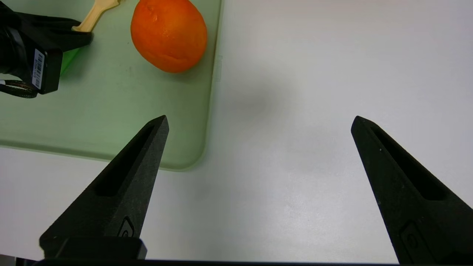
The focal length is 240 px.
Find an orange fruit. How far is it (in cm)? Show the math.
Location: (168, 24)
Opposite edges: (131, 36), (207, 36)
Apparent span = 207 - 131 = 76 px
Physical span ~ 7.2 cm
Distance from the camera = focal length * physical span / apparent span = 240 * 7.2 / 76 = 22.7 cm
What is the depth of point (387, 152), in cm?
9.1
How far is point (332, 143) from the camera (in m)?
0.27
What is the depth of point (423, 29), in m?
0.27
